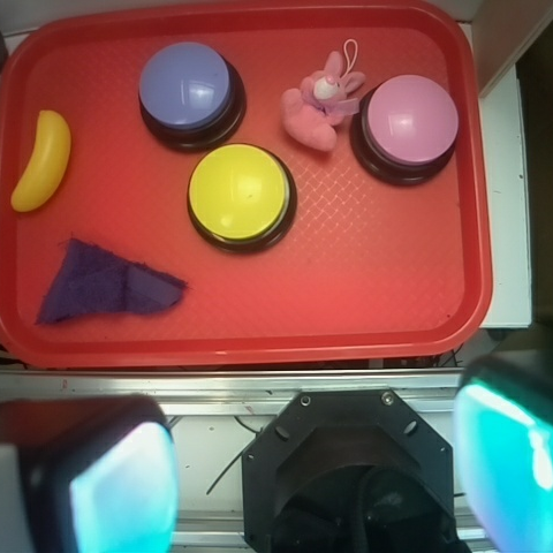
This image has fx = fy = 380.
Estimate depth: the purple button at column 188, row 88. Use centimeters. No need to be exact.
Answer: 30
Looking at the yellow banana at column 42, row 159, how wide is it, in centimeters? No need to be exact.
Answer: 3
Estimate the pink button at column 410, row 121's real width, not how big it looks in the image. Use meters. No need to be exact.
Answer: 0.07
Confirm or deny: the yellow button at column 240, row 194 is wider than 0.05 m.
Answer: yes
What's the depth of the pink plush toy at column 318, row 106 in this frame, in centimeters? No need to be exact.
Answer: 31
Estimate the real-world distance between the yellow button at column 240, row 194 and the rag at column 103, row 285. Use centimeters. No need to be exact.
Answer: 13
